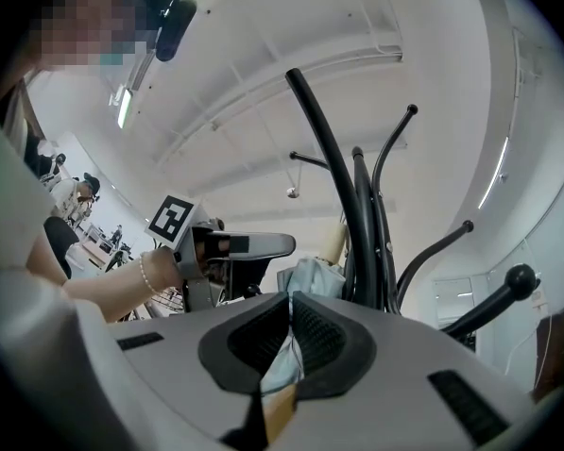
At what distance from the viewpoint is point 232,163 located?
2806mm

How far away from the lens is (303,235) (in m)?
4.250

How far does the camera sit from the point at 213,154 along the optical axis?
266.8 cm

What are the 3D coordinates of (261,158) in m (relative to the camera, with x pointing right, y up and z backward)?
(-0.402, 1.275, -2.541)

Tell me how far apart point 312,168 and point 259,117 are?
1.224 metres

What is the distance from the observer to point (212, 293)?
0.522ft

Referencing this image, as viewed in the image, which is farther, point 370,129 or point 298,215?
point 298,215

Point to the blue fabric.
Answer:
(282, 360)

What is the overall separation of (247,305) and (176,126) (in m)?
3.575

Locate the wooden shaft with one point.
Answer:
(279, 412)

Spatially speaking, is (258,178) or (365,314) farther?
(258,178)

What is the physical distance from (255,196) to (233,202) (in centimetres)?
84.0

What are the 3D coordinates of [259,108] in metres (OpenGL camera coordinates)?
(-0.354, 1.707, -1.741)

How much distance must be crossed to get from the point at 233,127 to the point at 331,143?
268.8 cm

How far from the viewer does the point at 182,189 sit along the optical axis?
3.974 m

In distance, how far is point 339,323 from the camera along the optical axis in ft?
0.209

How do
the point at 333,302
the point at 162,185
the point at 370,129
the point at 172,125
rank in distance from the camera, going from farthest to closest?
1. the point at 162,185
2. the point at 172,125
3. the point at 370,129
4. the point at 333,302

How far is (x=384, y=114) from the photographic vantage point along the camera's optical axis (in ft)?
4.387

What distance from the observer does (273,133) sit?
2.084 metres
